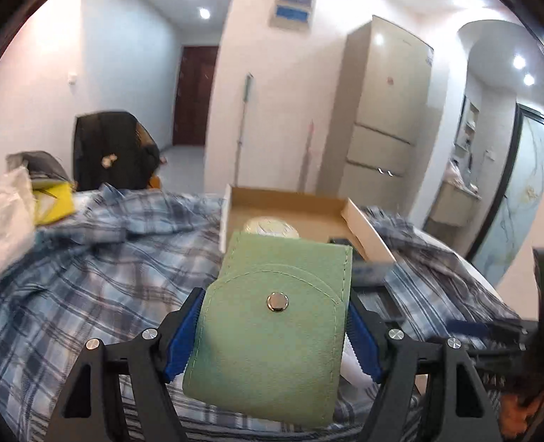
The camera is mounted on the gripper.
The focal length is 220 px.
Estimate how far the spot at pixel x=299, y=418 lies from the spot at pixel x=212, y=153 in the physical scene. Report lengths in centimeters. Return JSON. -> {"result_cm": 175.5}
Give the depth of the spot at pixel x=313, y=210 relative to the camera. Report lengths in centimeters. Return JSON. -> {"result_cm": 42.4}
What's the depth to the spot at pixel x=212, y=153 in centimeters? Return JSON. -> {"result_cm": 163.0}
